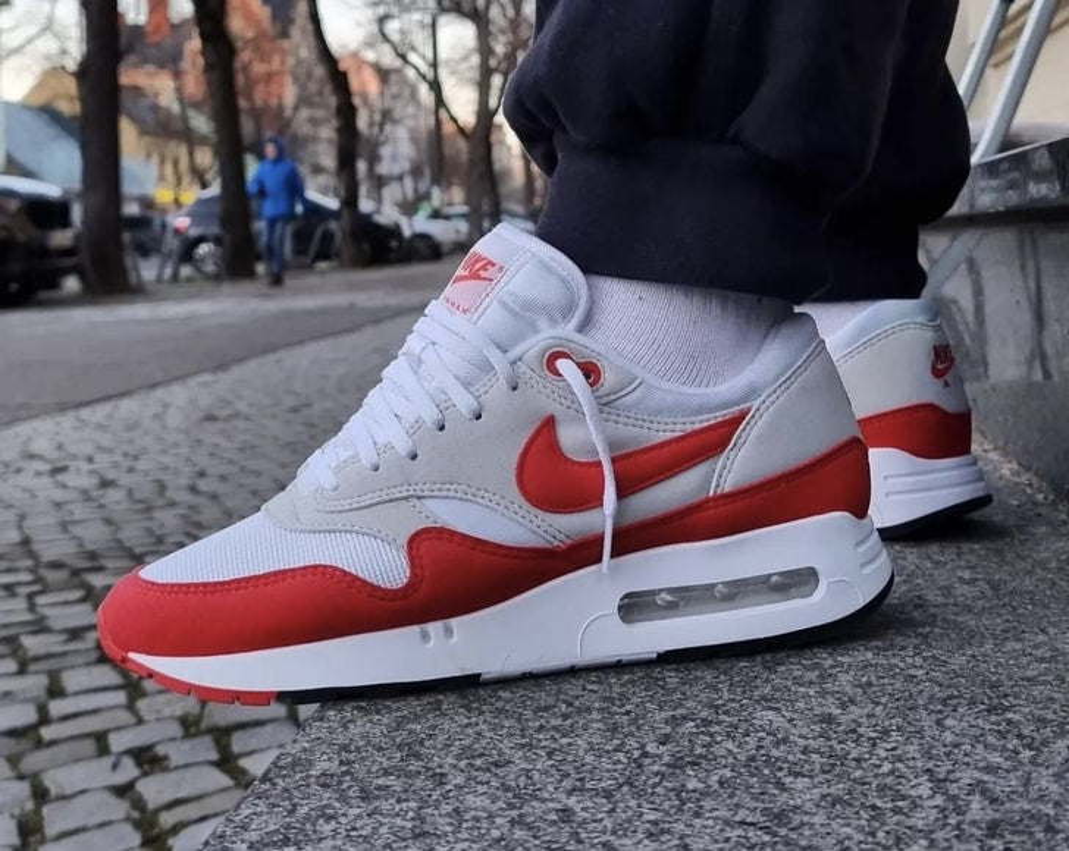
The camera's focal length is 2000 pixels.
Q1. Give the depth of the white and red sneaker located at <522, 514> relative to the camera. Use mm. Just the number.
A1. 727

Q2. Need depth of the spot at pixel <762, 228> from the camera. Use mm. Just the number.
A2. 728

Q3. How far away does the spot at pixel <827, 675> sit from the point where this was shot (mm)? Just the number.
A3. 719

